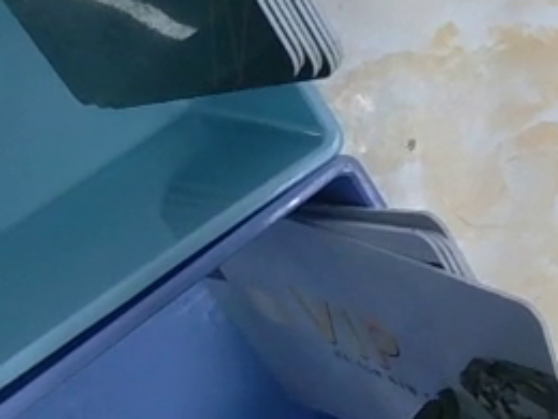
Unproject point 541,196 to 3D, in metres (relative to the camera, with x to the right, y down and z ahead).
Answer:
(0.066, -0.004, 0.230)

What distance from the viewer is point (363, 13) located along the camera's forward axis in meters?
0.208

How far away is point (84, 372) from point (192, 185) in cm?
6.8

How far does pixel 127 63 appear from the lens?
155 millimetres

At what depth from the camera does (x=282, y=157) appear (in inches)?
5.29

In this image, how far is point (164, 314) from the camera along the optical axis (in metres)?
0.201

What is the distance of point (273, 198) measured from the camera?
0.130 metres

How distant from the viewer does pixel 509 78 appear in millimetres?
222

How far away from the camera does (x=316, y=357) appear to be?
0.179 meters

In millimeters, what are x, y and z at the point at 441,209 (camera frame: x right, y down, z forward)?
(38, 0, 221)

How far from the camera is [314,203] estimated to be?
0.474 feet

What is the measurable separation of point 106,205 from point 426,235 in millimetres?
61

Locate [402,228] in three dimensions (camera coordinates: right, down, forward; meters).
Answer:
(0.017, 0.003, 0.128)

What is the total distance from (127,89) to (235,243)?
1.77 inches

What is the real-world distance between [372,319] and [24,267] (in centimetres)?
5.5

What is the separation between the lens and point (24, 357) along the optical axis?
123 millimetres

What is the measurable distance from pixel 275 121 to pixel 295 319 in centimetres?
4.5
